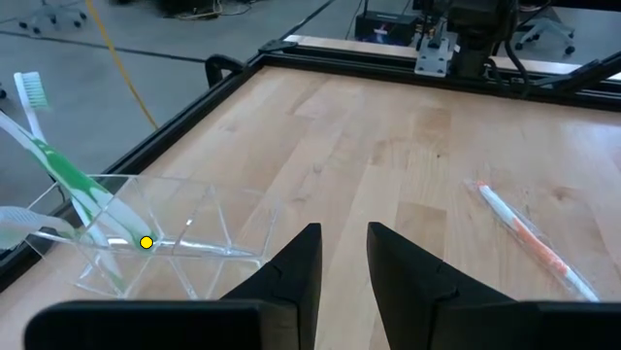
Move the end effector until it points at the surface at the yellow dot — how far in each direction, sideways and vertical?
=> 166 mm to the left / 100 mm down
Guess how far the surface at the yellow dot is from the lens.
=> Approx. 291 mm
